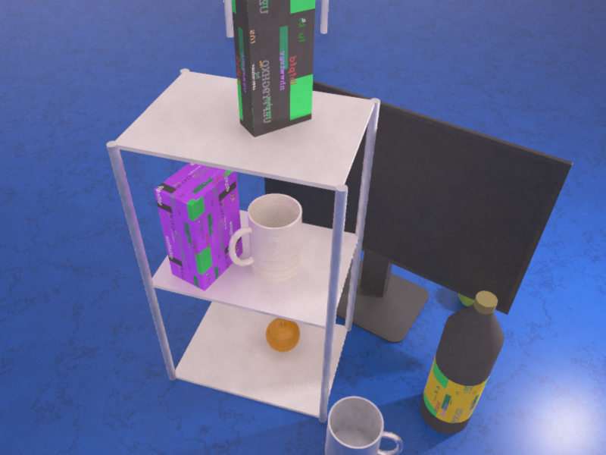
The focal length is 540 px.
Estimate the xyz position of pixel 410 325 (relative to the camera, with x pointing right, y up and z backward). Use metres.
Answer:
(0.219, -0.201, -1.108)

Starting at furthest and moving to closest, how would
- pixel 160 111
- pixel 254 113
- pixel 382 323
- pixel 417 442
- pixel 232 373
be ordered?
pixel 382 323 → pixel 232 373 → pixel 417 442 → pixel 160 111 → pixel 254 113

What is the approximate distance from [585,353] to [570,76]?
1.25 metres

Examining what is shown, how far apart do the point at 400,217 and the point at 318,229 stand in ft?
0.52

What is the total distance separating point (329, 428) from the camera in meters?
0.84

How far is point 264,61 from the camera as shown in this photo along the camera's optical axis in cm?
62.8

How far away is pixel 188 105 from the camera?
74.3 cm

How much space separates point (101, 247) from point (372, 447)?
30.96 inches

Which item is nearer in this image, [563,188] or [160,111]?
[160,111]

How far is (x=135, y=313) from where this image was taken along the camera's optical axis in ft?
3.71

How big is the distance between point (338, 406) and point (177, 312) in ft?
1.39

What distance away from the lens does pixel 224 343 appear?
1.07 m

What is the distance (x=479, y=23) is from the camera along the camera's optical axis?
2.31 meters

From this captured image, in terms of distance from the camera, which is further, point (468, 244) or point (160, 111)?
point (468, 244)

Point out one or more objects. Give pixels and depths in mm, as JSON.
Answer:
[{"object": "mug", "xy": [272, 243], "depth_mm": 793}, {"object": "monitor", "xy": [435, 214], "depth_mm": 939}]

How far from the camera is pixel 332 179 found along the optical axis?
625 millimetres

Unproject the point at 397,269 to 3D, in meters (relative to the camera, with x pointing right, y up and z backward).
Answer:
(0.215, -0.096, -1.237)

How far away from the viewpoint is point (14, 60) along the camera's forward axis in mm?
1981
